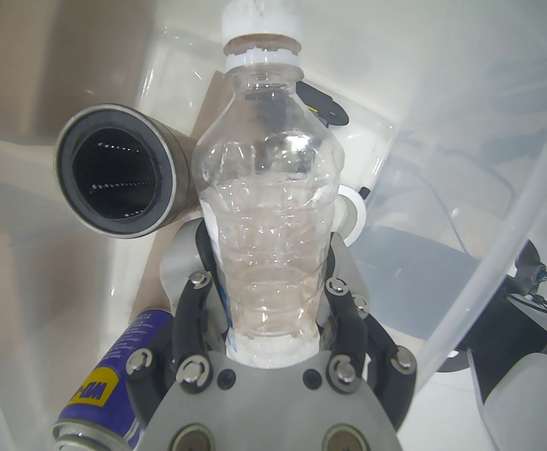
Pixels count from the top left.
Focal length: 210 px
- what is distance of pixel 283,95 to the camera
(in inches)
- 3.2 in
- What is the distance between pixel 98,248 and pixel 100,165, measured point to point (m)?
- 0.082 m
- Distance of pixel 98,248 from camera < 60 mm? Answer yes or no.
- No
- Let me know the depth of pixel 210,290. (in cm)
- 9.1 cm
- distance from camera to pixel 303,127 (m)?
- 0.079 m
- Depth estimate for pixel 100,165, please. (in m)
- 0.083 m
